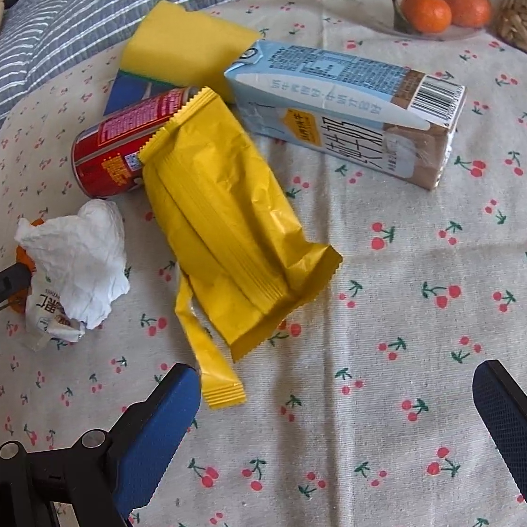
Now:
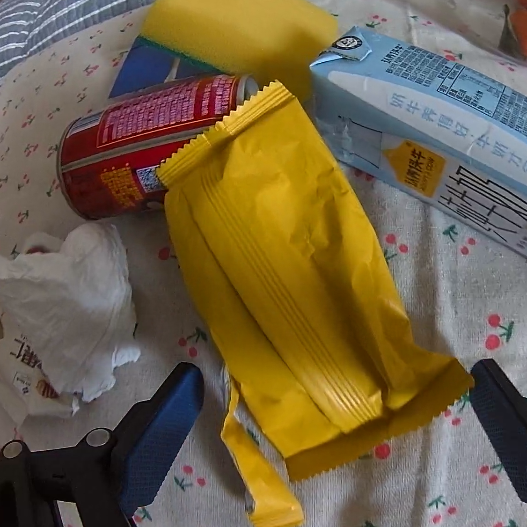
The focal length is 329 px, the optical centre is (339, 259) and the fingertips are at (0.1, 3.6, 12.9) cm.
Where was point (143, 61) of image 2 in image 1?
[125, 87]
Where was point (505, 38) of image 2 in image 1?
[398, 20]
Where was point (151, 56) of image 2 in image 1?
[130, 83]
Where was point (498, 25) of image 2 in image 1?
[392, 11]
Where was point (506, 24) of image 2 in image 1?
[395, 8]
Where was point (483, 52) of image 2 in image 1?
[383, 35]
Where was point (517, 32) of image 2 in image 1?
[405, 13]
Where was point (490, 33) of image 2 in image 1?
[389, 19]
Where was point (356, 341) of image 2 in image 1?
[261, 241]
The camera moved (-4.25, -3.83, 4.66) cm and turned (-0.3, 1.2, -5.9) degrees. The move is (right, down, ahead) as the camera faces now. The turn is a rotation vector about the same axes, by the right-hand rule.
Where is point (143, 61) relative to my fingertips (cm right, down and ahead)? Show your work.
In image 1: (125, 87)
Lens distortion: too large to triangulate
Estimated depth ≈ 14.7 cm
Right of the camera ≈ -11.9 cm
Down from the camera ≈ -12.1 cm
Offset = (right, down, depth) - fingertips = (-11.9, -12.1, 14.7) - (0.1, 3.6, 12.9) = (-12.0, -15.7, 1.8) cm
Between the fingers? no
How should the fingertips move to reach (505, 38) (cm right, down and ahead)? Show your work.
In image 1: (398, 20)
Lens distortion: too large to triangulate
Estimated depth ≈ 14.7 cm
Right of the camera ≈ 10.1 cm
Down from the camera ≈ -13.4 cm
Offset = (right, down, depth) - fingertips = (10.1, -13.4, 14.7) - (0.1, 3.6, 12.9) = (10.0, -17.0, 1.8) cm
Between the fingers? no
